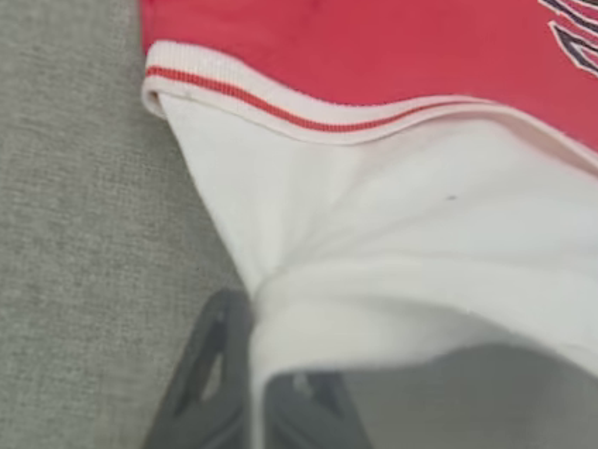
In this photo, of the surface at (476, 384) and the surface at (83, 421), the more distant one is the surface at (476, 384).
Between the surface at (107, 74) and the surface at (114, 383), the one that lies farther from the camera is the surface at (107, 74).
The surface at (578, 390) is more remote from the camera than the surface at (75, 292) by 1.4 inches.
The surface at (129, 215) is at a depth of 6.9 inches.
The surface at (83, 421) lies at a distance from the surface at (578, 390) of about 5.5 inches.
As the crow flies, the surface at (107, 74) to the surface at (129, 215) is 1.7 inches.
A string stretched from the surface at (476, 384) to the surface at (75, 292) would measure 4.3 inches.
